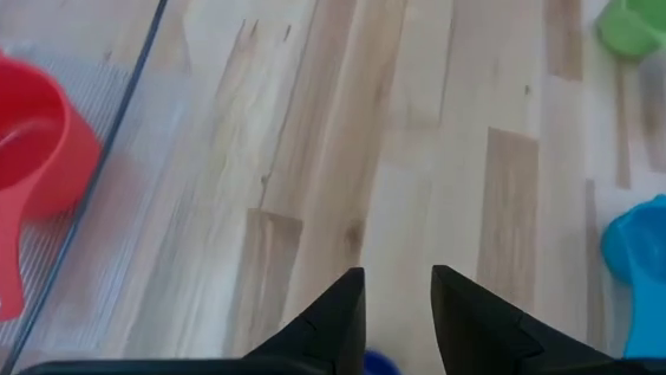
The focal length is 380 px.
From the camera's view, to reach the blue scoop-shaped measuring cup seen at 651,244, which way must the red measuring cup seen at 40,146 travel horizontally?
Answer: Right.
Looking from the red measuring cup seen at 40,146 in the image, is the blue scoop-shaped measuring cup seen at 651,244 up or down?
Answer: Down.
